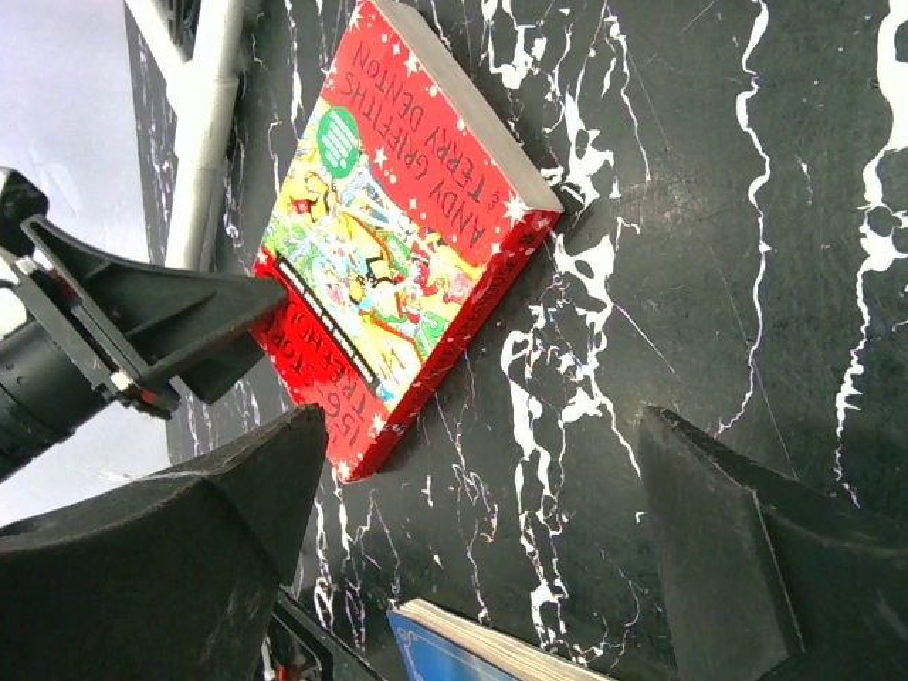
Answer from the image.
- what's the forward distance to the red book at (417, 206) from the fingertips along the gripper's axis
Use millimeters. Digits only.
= 122
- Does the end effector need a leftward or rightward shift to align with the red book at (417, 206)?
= left
